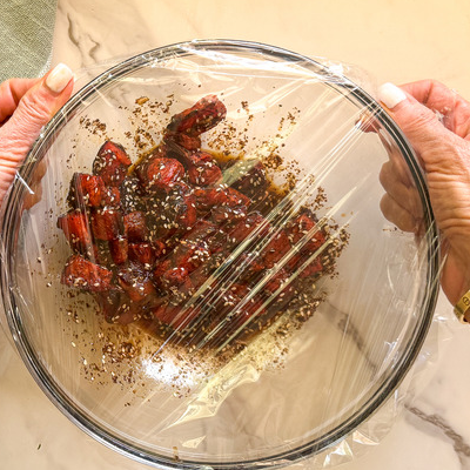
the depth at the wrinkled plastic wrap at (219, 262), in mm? roughly 438mm
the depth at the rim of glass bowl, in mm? roughly 451mm
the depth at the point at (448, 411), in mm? roughly 520mm
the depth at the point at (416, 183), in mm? roughly 439mm
